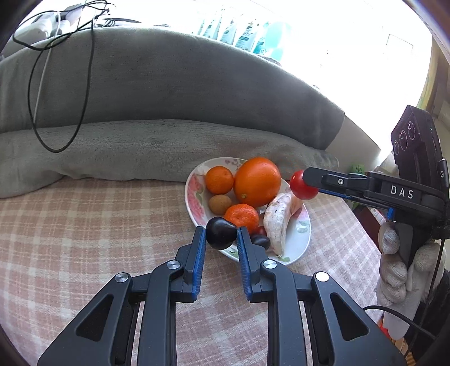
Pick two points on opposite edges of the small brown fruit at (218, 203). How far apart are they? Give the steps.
Actual span ≈ 2.7 cm
Edge pixels: (211, 212), (226, 195)
Span in pixels = √((226 - 211)² + (212 - 195)²) = 23 px
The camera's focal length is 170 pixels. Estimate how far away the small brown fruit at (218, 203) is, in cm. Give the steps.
Distance from the camera = focal length × actual span / span in pixels = 170 × 2.7 / 23 = 20.0 cm
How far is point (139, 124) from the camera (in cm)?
19.2
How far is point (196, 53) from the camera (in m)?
0.168
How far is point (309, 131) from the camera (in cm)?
33.4
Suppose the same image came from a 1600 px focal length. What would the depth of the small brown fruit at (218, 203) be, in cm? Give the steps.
Distance from the camera = focal length × actual span / span in pixels = 1600 × 2.7 / 23 = 187.8 cm
